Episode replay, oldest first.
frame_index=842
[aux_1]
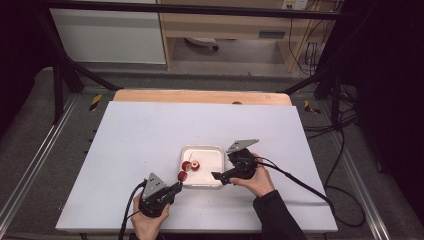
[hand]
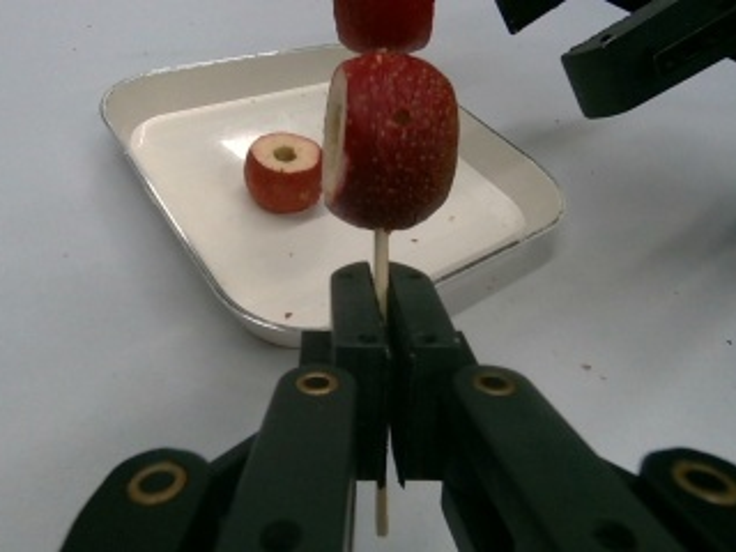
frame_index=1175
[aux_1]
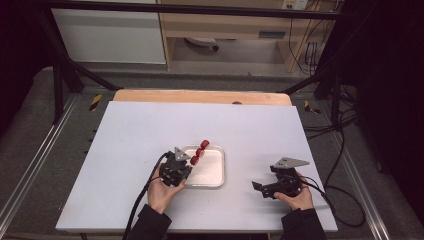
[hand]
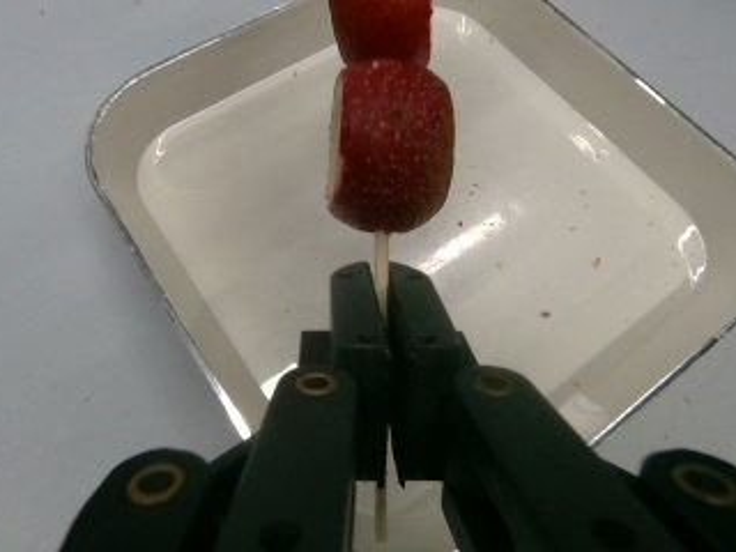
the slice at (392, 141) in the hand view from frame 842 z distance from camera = 8 cm
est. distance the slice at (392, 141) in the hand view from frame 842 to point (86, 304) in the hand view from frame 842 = 12 cm
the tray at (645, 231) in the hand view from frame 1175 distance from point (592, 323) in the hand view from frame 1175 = 4 cm
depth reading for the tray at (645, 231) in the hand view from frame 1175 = 16 cm
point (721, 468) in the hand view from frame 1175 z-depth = 6 cm
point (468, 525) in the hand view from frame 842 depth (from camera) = 7 cm
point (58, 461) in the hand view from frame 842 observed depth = 12 cm
